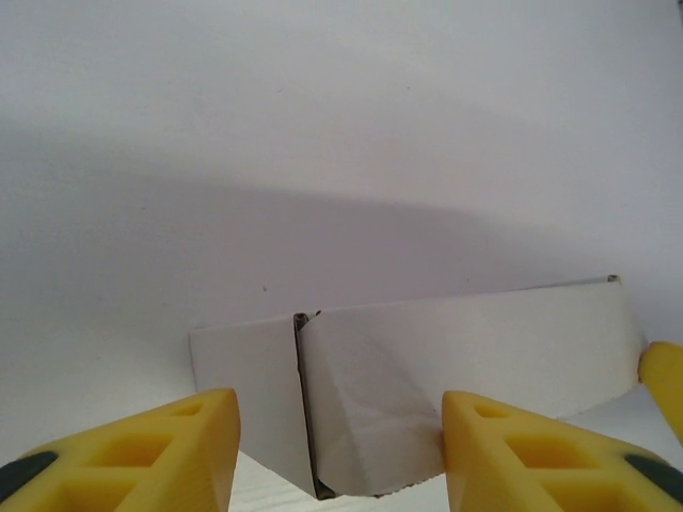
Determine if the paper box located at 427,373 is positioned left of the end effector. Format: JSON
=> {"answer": false}
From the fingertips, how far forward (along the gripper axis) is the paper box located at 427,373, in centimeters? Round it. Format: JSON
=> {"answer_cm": 1}
